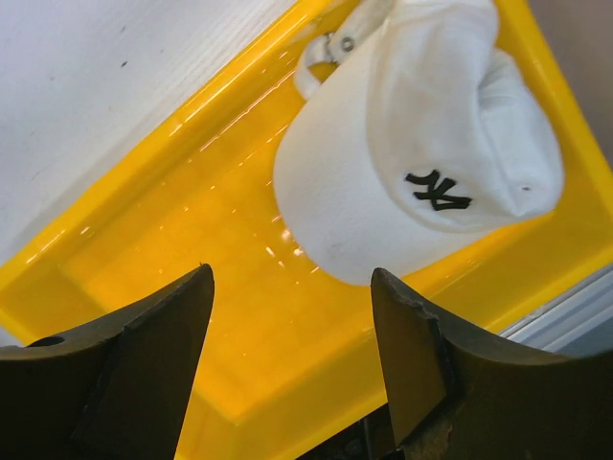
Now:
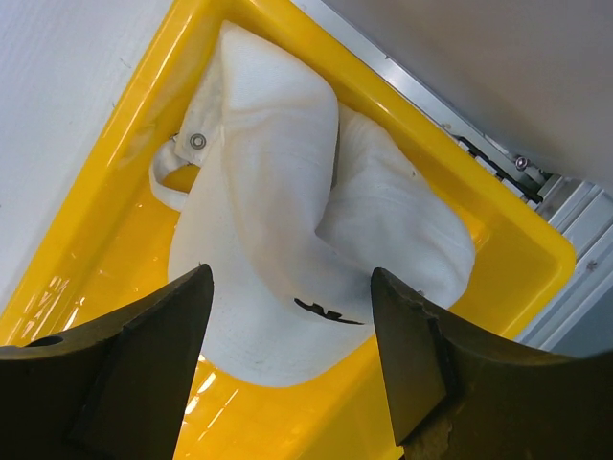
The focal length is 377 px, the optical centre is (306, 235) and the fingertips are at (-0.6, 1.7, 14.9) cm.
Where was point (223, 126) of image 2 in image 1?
[389, 18]
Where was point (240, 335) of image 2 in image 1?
[331, 213]
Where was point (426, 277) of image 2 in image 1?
[532, 176]
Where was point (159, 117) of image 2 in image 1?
[328, 14]
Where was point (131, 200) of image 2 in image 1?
[270, 83]
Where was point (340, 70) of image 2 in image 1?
[506, 4]
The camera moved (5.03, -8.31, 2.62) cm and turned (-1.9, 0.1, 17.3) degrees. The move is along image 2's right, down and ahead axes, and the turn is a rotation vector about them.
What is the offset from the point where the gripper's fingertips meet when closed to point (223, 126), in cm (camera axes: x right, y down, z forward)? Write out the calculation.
Same point in image 1: (389, 18)
Lens distortion: small
Corrected for the turn = (389, 18) rotated by (1.9, -0.1, -17.3) degrees = (318, -14)
Shift in y = -14 - 126 = -140 px
Pixels from centre = -14 - 235 = -249 px
Depth = (focal length · move down - pixels from centre · move ahead) / shift = (377 · (-8.31) - (-249) · 2.62) / (-140) = (-3132.87 - (-652.38)) / (-140) = -2480.49 / (-140) = 17.7 cm
Right of the camera = (x - centre x) · depth / focal length = (223 - 306) · 17.7 / 377 = -3.9 cm
Down from the camera = (y - centre y) · depth / focal length = (126 - 235) · 17.7 / 377 = -5.1 cm
From the fingertips = (right, down, depth) - fingertips = (-3.9, -5.1, 17.7) - (-0.6, 1.7, 14.9) = (-3.3, -6.8, 2.8) cm
Between the fingers? no
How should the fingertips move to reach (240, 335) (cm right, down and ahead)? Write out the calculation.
Same point in image 1: (331, 213)
Lens distortion: small
Corrected for the turn = (331, 213) rotated by (1.9, -0.1, -17.3) degrees = (321, 194)
Shift in y = 194 - 335 = -141 px
Pixels from centre = 194 - 235 = -41 px
Depth = (focal length · move down - pixels from centre · move ahead) / shift = (377 · (-8.31) - (-41) · 2.62) / (-141) = (-3132.87 - (-107.42)) / (-141) = -3025.45 / (-141) = 21.5 cm
Right of the camera = (x - centre x) · depth / focal length = (240 - 306) · 21.5 / 377 = -3.8 cm
Down from the camera = (y - centre y) · depth / focal length = (335 - 235) · 21.5 / 377 = 5.7 cm
From the fingertips = (right, down, depth) - fingertips = (-3.8, 5.7, 21.5) - (-0.6, 1.7, 14.9) = (-3.2, 4.0, 6.6) cm
Between the fingers? no
